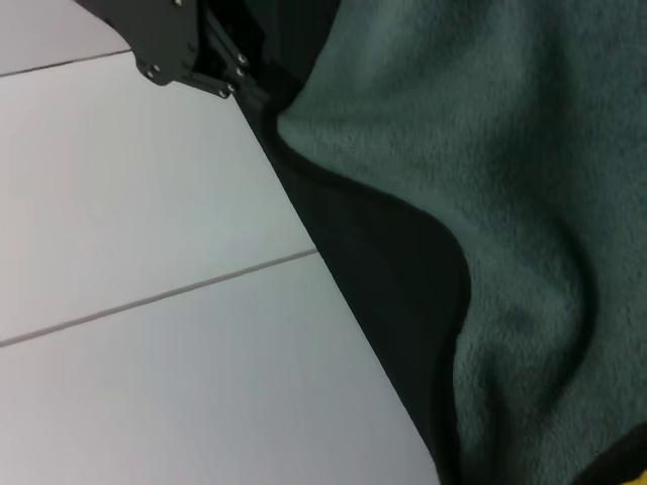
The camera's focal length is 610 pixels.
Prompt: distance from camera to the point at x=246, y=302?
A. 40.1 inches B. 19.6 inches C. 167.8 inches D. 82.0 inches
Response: B.

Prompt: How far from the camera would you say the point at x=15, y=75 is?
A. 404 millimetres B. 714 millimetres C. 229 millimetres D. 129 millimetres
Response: B.

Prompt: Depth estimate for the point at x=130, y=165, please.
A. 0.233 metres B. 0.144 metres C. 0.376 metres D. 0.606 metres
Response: D.

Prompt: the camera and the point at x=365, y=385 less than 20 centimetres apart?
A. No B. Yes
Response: A.

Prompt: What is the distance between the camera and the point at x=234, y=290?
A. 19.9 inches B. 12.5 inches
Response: A.

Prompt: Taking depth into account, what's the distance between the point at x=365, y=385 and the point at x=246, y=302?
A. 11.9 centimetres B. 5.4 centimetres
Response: A.

